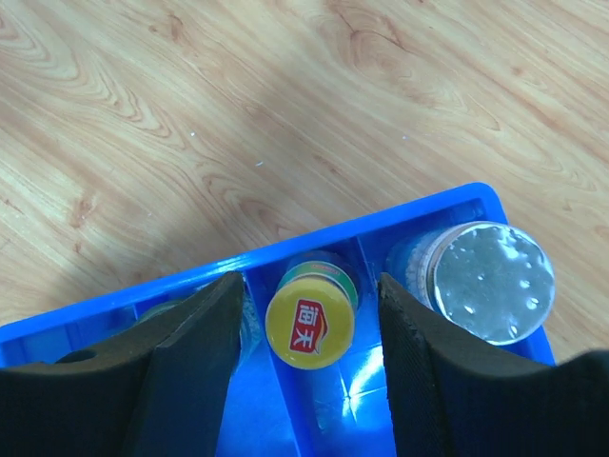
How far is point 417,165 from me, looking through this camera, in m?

About 0.343 m.

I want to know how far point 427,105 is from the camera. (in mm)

About 345 mm.

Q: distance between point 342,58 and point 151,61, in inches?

About 6.6 in.

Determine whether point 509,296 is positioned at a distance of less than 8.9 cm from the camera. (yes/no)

No.

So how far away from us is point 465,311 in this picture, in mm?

About 184 mm.

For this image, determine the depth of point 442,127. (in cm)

About 34.3 cm.

